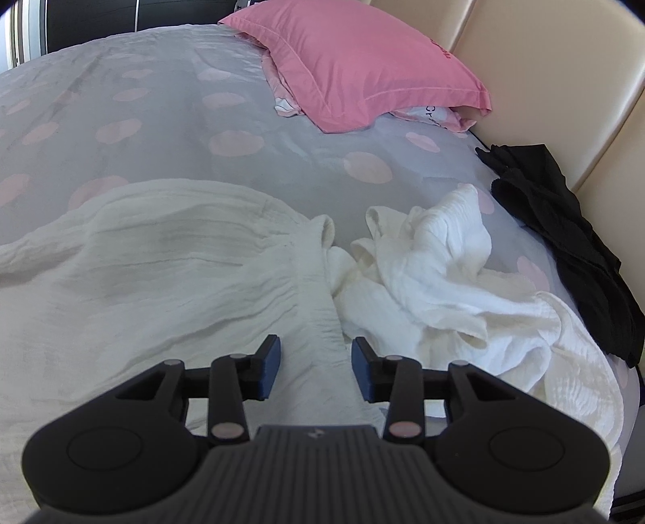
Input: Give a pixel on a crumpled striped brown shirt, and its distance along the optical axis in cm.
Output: I can't see the crumpled striped brown shirt here.
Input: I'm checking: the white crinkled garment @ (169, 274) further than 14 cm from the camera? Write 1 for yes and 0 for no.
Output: 1
